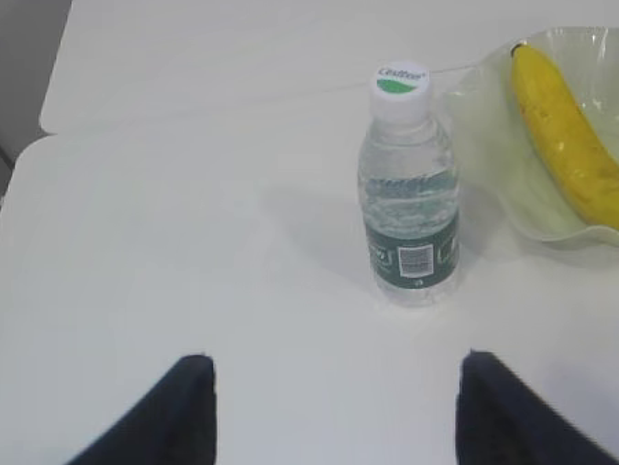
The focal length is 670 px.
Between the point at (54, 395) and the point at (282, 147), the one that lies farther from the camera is the point at (282, 147).
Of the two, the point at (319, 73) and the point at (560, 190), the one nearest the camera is the point at (560, 190).
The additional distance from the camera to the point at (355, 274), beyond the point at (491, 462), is 0.372 m.
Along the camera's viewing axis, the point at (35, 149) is 0.621 m out.
